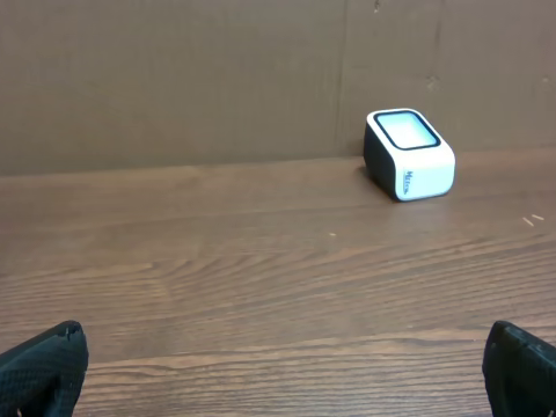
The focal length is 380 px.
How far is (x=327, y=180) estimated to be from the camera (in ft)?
1.838

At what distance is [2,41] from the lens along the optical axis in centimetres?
53.1

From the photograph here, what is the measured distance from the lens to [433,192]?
50.4 cm

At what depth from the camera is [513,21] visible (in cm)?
55.9

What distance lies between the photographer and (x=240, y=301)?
1.135 feet

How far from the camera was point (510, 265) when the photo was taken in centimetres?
38.1

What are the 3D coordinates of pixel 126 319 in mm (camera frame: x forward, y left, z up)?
(330, 133, -98)

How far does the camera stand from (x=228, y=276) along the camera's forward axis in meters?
0.377

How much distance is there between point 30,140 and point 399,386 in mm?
635

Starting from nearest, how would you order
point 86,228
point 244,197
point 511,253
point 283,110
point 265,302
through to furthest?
point 265,302 → point 511,253 → point 86,228 → point 244,197 → point 283,110

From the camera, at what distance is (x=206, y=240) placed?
17.06 inches

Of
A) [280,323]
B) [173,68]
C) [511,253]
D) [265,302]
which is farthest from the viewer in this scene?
[173,68]

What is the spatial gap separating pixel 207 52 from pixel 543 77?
536mm

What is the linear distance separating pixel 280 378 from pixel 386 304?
4.75 inches

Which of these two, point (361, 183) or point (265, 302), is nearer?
point (265, 302)

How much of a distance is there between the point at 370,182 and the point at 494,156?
9.53 inches

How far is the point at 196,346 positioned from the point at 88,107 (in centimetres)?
45.1

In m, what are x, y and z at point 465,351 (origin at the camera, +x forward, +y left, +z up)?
(0.293, -0.147, -0.112)

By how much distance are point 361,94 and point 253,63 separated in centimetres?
17.7

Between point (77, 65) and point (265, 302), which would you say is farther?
point (77, 65)

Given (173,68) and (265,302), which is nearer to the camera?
(265,302)

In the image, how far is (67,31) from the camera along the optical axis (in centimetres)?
53.0

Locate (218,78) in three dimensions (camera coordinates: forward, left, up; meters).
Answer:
(0.572, 0.091, 0.198)
